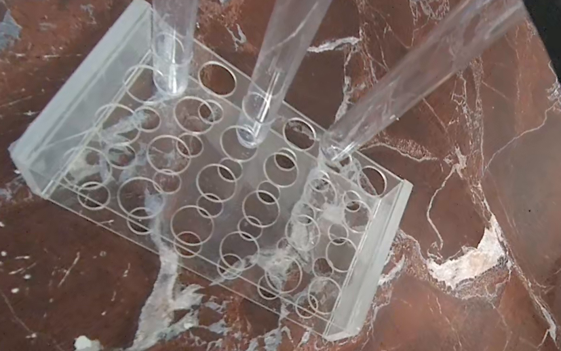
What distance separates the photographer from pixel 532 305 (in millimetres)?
253

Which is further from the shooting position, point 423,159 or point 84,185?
point 423,159

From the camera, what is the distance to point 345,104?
266mm

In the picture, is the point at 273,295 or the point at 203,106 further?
the point at 203,106

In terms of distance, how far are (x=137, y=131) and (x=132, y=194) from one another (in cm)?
2.7

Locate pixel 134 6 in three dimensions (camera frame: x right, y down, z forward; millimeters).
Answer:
(-59, -67, 245)

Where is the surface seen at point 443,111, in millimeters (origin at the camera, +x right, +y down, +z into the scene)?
(104, -39, 284)

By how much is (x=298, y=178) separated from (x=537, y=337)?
0.566ft

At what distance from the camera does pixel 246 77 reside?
255 mm

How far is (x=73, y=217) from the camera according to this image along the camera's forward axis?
213 mm

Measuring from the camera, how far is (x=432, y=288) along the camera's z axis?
0.240 m

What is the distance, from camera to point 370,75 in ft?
0.912

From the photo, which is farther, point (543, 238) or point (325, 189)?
point (543, 238)

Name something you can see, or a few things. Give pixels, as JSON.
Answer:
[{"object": "clear rack", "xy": [217, 191]}]

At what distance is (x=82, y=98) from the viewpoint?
8.80 inches

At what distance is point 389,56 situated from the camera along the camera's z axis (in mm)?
287

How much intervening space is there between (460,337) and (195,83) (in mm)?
183

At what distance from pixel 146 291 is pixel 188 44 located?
10.7 centimetres
